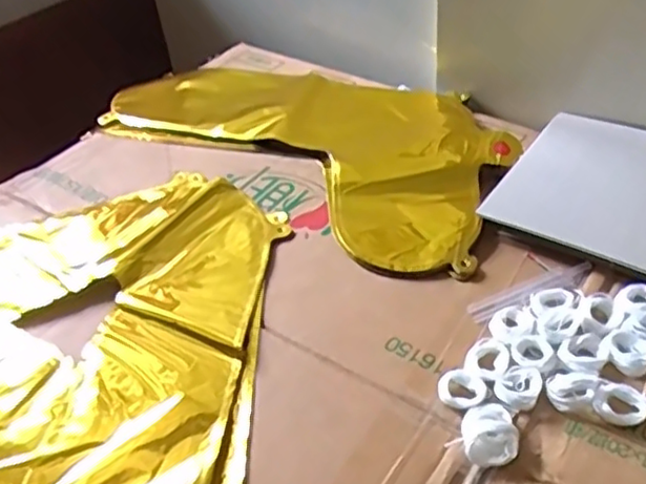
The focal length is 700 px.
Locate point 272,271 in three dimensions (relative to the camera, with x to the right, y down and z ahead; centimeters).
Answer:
(-3.7, 2.2, 51.5)

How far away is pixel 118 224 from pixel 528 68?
0.413 m

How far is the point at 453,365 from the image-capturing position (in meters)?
0.438

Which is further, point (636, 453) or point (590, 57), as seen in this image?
point (590, 57)

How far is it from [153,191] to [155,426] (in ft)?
0.784

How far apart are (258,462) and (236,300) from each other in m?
0.128

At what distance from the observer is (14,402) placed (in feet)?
1.460

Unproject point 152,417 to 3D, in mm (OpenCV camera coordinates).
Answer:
(-101, 104, 423)

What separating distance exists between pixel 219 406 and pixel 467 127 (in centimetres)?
34.6

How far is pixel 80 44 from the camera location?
1.060 metres

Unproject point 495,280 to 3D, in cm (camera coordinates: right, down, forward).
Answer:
(12.4, 2.8, 49.5)

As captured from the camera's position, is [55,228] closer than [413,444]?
No

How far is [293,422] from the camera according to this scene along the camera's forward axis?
42.0 centimetres

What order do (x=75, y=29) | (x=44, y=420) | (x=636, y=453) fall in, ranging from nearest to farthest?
(x=636, y=453) → (x=44, y=420) → (x=75, y=29)

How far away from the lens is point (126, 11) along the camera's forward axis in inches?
43.13

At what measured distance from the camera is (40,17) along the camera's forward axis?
3.385 feet

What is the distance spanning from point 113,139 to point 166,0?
0.500 meters

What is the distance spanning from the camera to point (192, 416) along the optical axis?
0.425 metres

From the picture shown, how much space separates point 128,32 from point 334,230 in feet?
2.402

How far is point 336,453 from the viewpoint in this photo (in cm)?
40.2

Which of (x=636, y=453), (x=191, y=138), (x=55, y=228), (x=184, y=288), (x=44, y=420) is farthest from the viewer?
(x=191, y=138)

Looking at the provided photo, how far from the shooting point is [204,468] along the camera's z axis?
0.395 metres

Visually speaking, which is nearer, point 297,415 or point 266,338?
point 297,415
